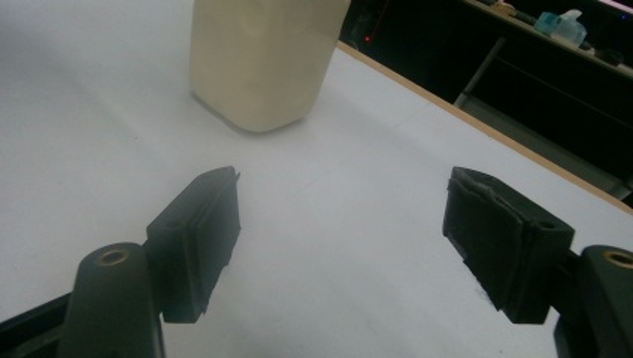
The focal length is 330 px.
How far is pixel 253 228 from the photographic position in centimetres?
17.5

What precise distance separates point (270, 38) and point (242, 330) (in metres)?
0.15

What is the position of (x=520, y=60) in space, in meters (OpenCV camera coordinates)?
(0.865, -0.504, 1.356)

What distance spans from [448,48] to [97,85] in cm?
155.5

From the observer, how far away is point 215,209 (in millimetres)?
82

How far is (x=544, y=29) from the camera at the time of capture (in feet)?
3.34

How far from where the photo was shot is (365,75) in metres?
0.41

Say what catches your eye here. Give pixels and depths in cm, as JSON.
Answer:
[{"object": "cup", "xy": [264, 55], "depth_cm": 19.3}]

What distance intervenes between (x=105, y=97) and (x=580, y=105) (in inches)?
65.46

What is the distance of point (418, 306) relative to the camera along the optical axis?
17.2 centimetres

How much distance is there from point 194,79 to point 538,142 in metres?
1.64

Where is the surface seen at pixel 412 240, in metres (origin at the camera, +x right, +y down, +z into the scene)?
(0.063, 0.040, 0.209)

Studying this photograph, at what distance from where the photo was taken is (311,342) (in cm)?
14.0

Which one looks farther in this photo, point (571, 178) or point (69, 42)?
point (571, 178)

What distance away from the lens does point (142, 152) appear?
0.19m

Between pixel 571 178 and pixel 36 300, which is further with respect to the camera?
pixel 571 178

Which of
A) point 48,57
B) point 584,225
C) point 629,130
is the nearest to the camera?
point 48,57

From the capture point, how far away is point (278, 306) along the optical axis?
5.81 inches
